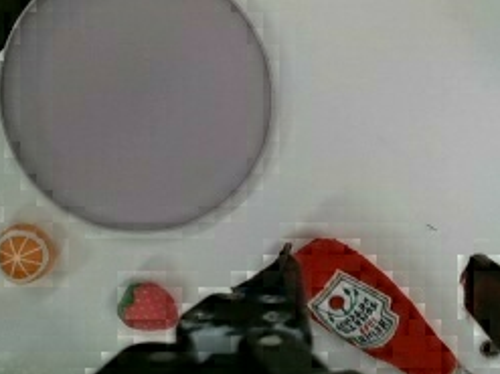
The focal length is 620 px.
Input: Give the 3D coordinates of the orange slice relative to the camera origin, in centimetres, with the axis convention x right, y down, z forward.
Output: (-22.0, 7.8, 57.0)
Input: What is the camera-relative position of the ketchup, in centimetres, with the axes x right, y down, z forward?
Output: (10.1, 14.4, 56.5)
